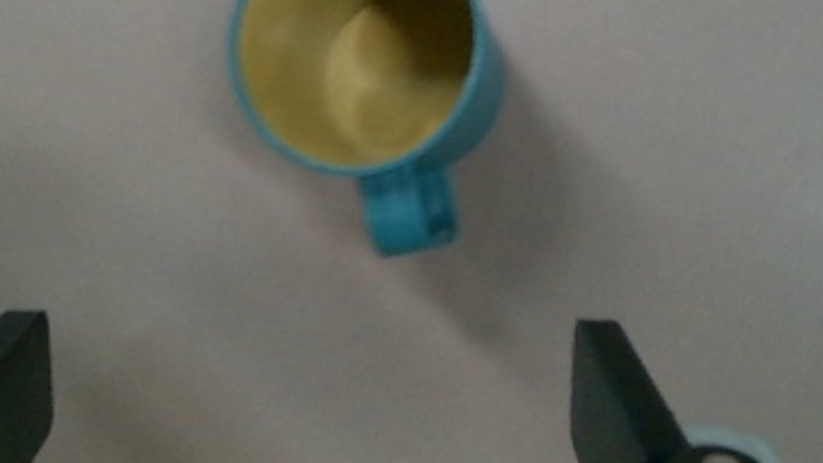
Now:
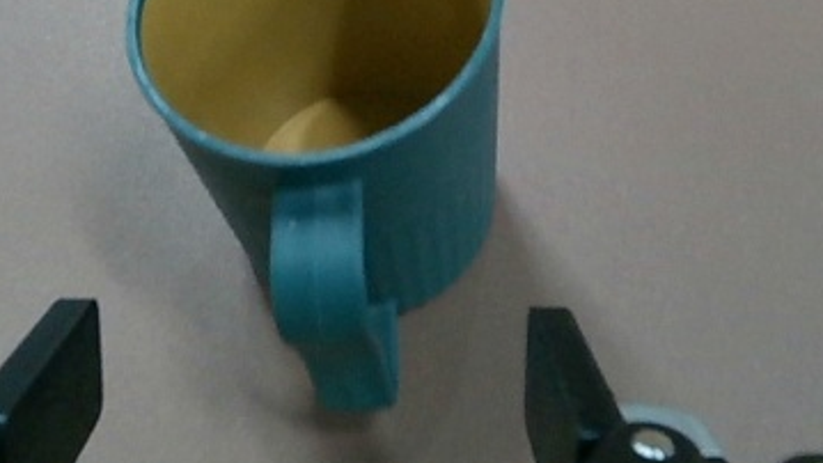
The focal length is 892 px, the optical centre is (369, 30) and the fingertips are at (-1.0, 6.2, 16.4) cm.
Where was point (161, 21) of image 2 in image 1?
[251, 55]
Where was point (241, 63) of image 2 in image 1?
[298, 26]
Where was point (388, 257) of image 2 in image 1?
[437, 175]
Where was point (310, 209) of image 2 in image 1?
[381, 188]
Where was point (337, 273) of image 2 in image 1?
[403, 225]
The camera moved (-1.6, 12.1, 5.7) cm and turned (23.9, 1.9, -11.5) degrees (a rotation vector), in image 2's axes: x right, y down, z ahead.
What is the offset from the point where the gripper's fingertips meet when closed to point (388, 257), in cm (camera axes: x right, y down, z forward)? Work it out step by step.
Same point in image 1: (437, 175)
Lens distortion: small
With the camera's turn undone = (437, 175) rotated by (-23.9, -1.9, 11.5) degrees = (339, 619)
Parallax in y = 619 - 257 = 362 px
Pixels from centre = 619 - 30 = 589 px
Depth = (focal length * move down - pixels from centre * move ahead) / parallax = (892 * 12.1 - 589 * 5.7) / 362 = (10793.2 - 3357.3) / 362 = 7435.9 / 362 = 20.5 cm
Right of the camera = (x - centre x) * depth / focal length = (388 - 369) * 20.5 / 892 = 0.4 cm
Down from the camera = (y - centre y) * depth / focal length = (257 - 30) * 20.5 / 892 = 5.2 cm
From the fingertips = (right, down, depth) - fingertips = (0.4, 5.2, 20.5) - (-1.0, 6.2, 16.4) = (1.4, -1.0, 4.1) cm
Between the fingers? no
